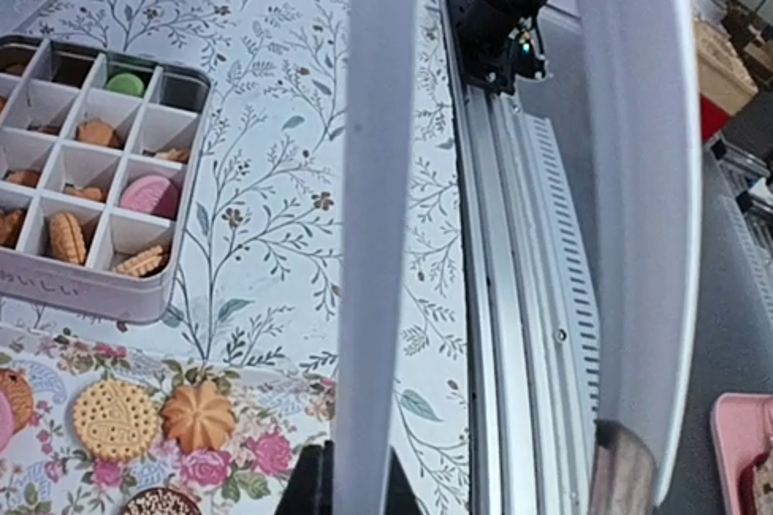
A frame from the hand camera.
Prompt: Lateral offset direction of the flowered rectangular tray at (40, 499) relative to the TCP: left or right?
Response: left

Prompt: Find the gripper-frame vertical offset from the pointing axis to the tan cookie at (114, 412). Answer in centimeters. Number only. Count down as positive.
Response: 13.3

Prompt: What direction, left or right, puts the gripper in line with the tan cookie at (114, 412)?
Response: left

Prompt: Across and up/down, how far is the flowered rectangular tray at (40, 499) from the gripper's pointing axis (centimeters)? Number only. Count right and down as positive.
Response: (-16.3, 15.5)

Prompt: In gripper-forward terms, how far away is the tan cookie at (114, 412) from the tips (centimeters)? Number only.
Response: 12.0

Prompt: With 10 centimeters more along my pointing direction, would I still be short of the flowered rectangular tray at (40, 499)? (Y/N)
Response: N.

